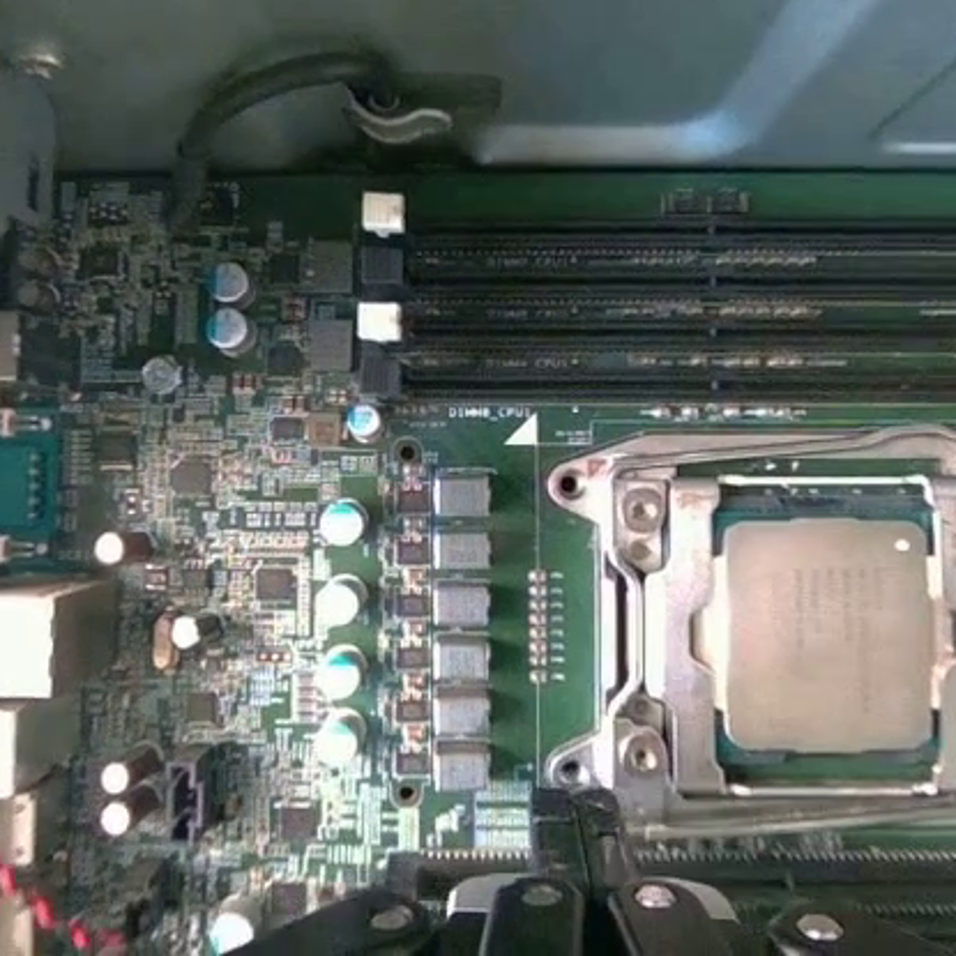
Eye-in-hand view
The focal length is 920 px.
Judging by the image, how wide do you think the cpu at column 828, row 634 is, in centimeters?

roughly 3.9 cm

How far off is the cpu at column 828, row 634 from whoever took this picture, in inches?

roughly 6.7 in

